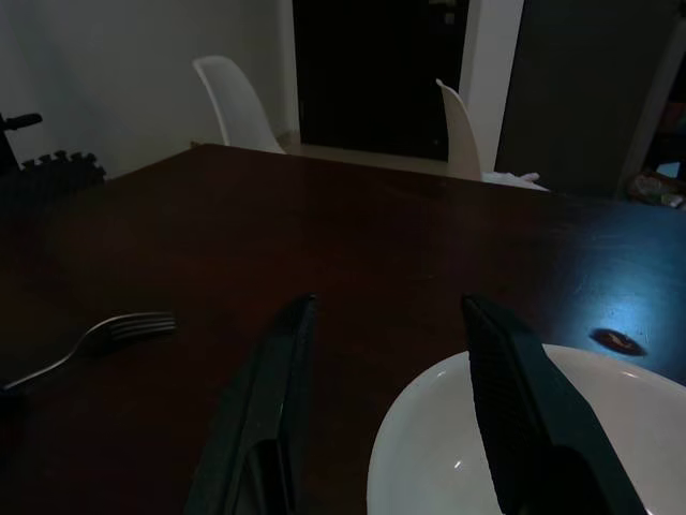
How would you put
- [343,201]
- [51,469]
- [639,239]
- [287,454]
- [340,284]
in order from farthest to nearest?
1. [343,201]
2. [639,239]
3. [340,284]
4. [51,469]
5. [287,454]

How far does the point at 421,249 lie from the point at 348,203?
116 millimetres

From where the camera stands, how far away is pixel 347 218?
418 millimetres

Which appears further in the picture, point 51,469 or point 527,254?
point 527,254

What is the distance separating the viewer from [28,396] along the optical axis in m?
0.227

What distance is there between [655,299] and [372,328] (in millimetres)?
197

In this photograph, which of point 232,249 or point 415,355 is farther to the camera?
point 232,249

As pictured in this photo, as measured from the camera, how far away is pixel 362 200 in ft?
1.506

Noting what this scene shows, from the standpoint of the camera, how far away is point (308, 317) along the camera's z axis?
0.096 meters

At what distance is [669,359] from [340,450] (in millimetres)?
196

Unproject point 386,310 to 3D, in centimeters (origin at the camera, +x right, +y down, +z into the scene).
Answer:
(2.8, 3.6, 28.9)

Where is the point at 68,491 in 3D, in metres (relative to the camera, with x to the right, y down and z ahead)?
(-0.112, 0.096, 0.181)

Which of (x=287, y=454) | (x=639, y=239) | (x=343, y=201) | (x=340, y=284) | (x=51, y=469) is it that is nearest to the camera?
(x=287, y=454)

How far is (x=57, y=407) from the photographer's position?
220 millimetres

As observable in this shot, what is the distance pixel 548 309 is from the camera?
0.291 meters

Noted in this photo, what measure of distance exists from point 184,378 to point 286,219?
211 millimetres

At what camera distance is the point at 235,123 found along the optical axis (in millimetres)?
1087

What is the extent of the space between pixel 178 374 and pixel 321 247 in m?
0.163

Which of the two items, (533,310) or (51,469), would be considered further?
(533,310)

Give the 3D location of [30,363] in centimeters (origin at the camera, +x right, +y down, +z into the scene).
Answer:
(-17.5, 6.0, 24.7)

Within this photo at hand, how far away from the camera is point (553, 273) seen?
0.331 meters

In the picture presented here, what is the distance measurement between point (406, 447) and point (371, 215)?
11.10 inches

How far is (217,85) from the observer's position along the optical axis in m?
1.048
